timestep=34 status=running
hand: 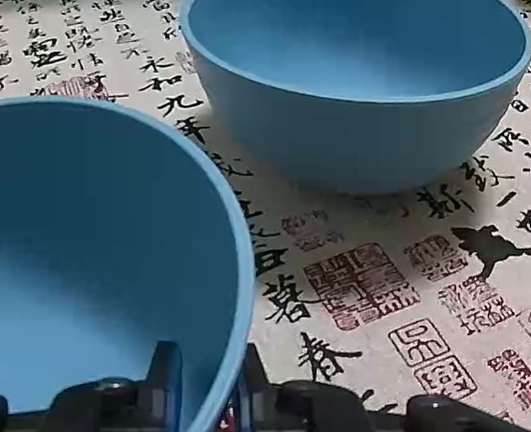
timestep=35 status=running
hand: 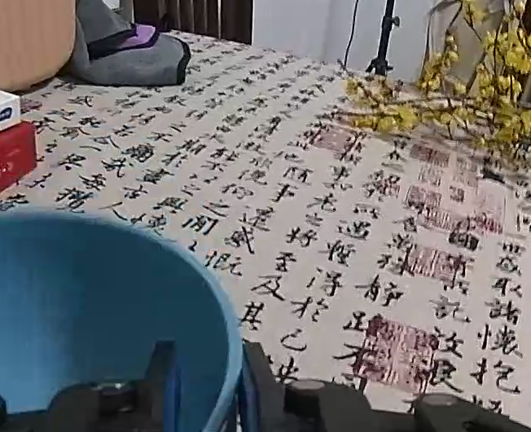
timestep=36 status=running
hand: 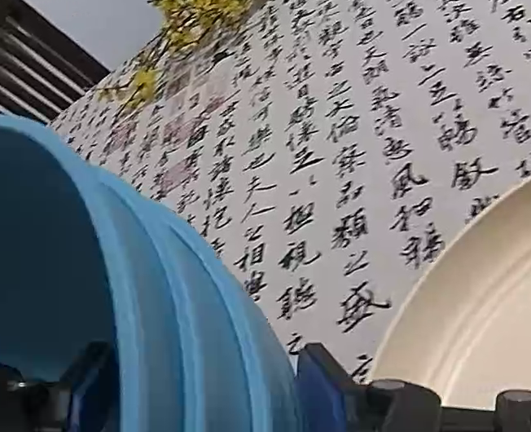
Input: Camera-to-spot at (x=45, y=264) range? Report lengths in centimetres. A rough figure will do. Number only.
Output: 17
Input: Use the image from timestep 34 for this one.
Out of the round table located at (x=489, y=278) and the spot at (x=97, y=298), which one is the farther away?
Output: round table located at (x=489, y=278)
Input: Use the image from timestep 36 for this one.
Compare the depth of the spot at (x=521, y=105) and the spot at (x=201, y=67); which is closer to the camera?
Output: spot at (x=521, y=105)
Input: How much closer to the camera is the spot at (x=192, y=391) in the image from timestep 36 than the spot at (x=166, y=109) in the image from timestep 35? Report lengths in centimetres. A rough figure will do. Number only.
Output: 47
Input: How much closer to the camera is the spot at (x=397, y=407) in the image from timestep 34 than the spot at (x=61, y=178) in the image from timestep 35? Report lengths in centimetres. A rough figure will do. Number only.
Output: 22
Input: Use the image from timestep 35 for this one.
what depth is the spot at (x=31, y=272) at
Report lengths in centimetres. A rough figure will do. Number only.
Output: 19
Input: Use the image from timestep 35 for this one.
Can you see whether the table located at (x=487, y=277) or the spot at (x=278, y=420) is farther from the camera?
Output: table located at (x=487, y=277)
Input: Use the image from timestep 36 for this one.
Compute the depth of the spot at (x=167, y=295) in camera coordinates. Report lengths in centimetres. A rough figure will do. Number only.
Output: 10
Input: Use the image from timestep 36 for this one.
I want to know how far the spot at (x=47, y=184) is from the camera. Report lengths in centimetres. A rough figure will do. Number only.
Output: 15
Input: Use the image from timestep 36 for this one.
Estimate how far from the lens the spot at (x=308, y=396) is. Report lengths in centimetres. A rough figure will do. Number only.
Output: 12
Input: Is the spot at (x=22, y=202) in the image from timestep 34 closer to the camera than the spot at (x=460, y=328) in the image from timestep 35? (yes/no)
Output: yes
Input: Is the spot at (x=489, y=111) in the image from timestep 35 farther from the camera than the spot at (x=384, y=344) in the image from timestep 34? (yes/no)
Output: yes
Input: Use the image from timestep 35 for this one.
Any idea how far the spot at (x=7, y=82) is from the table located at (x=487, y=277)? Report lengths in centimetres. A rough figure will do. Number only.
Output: 44
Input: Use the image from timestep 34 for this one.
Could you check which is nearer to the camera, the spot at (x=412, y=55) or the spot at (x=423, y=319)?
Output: spot at (x=423, y=319)
